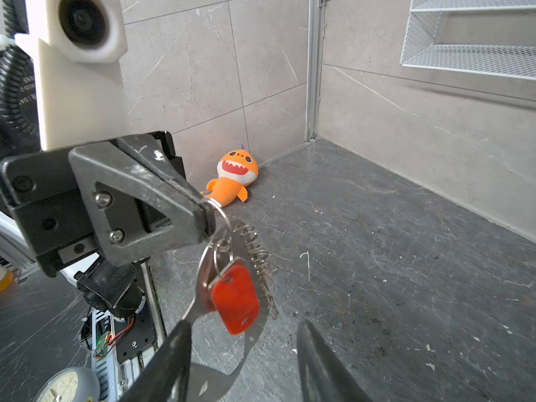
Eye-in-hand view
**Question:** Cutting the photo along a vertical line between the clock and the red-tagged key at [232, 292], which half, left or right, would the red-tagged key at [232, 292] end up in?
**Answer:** right

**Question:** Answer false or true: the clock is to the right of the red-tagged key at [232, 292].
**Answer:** false

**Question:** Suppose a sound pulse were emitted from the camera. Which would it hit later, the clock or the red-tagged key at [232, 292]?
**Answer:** the clock

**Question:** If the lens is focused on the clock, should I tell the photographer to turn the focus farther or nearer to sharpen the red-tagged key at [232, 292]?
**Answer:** nearer

